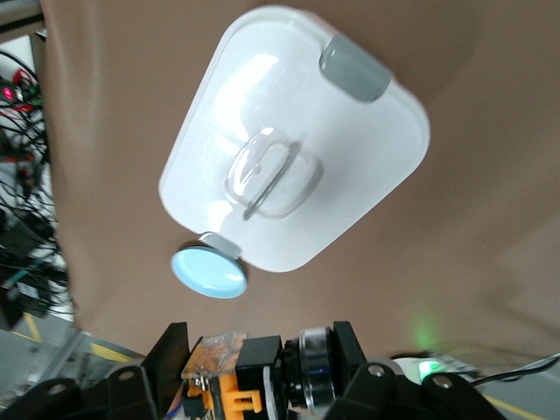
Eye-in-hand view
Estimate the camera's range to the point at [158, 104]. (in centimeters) About 54.5 centimeters
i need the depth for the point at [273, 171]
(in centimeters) About 39.8 centimeters
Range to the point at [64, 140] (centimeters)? About 64.1 centimeters
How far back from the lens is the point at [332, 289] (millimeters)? About 768 millimeters
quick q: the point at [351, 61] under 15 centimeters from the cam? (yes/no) No
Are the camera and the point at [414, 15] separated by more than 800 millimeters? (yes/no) No
